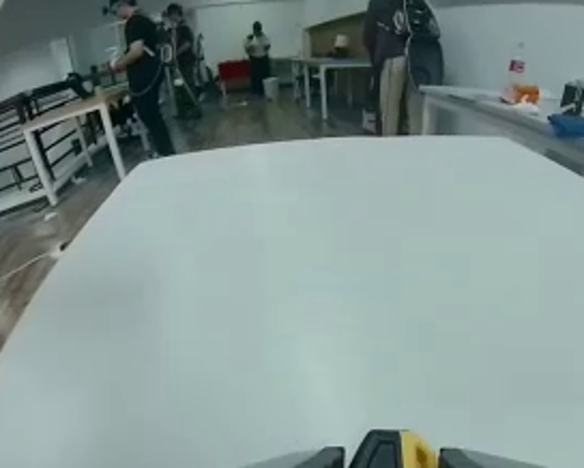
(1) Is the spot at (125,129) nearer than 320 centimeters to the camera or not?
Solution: no
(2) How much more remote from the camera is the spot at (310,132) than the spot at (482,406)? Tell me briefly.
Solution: Around 430.9 centimeters deeper.
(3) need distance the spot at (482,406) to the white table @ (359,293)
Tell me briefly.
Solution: Around 10.6 centimeters, point to point.
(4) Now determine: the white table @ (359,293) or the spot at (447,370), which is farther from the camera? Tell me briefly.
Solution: The white table @ (359,293).
